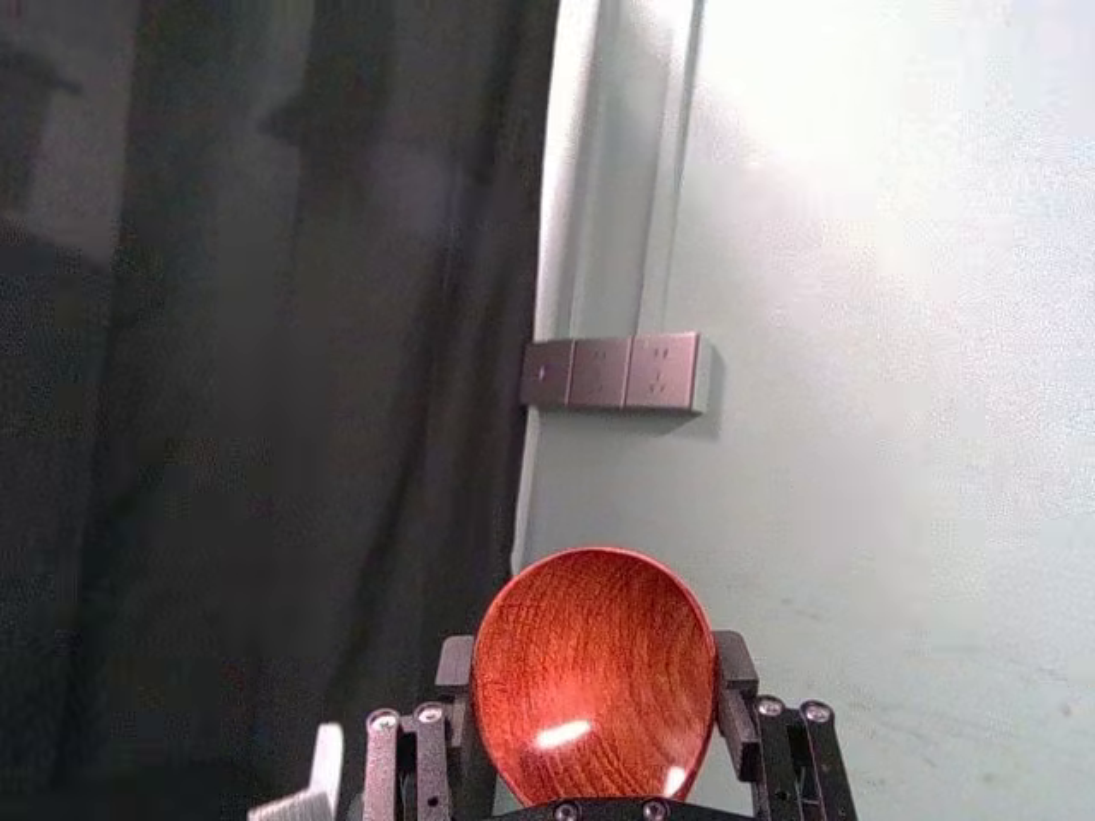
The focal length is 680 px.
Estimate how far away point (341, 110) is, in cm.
82.2
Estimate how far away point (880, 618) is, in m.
0.63
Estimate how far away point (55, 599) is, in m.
0.66
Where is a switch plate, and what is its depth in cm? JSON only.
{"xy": [599, 375], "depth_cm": 83.5}
